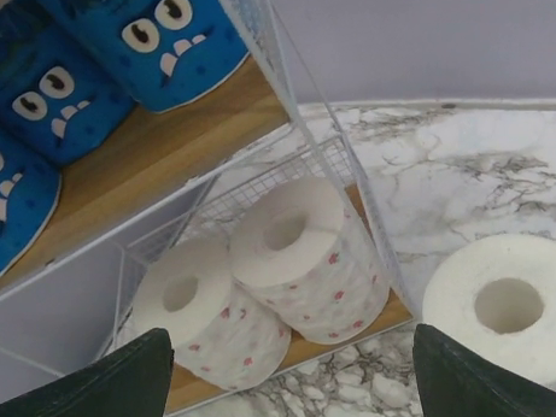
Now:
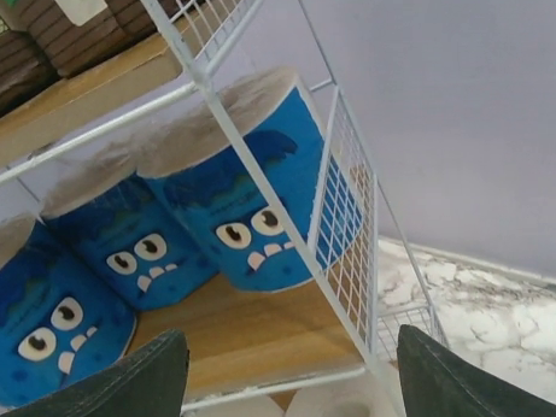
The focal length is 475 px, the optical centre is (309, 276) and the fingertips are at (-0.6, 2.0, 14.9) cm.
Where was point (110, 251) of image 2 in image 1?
[13, 93]
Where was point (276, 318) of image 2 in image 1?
[201, 118]
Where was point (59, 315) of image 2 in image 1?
out of view
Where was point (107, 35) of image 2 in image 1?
out of view
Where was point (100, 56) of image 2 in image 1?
out of view
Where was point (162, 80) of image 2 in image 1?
out of view
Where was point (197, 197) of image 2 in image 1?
out of view
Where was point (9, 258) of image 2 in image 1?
out of view
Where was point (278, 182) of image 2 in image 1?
out of view
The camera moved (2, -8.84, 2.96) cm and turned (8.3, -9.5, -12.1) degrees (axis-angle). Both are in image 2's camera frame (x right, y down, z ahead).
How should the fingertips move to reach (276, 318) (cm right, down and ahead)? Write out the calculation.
Same point in image 1: (201, 118)
Lens distortion: small
Without the rotation = (201, 118) rotated by (-8.3, 9.5, 12.1) degrees = (310, 183)
Parallax in y = 183 - 318 = -135 px
Pixels from centre = 183 - 276 = -93 px
Depth = (focal length × move down - pixels from centre × move ahead) / parallax = (475 × (-8.84) - (-93) × 2.96) / (-135) = (-4199 - (-275.28)) / (-135) = -3923.72 / (-135) = 29.1 cm
Right of the camera = (x - centre x) × depth / focal length = (276 - 309) × 29.1 / 475 = -2.0 cm
Down from the camera = (y - centre y) × depth / focal length = (318 - 276) × 29.1 / 475 = 2.6 cm
From the fingertips = (right, down, depth) - fingertips = (-2.0, 2.6, 29.1) - (-0.6, 2.0, 14.9) = (-1.4, 0.6, 14.2) cm
Is that point where the fingertips would close? no
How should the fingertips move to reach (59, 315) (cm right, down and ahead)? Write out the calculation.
Same point in image 1: out of view, so can't triangulate
Depth by eye ≈ 29.8 cm
Right of the camera = (x - centre x) × depth / focal length = (59 - 309) × 29.8 / 475 = -15.7 cm
Down from the camera = (y - centre y) × depth / focal length = (315 - 276) × 29.8 / 475 = 2.4 cm
From the fingertips = (right, down, depth) - fingertips = (-15.7, 2.4, 29.8) - (-0.6, 2.0, 14.9) = (-15.1, 0.4, 14.9) cm
Is that point where the fingertips would close? no
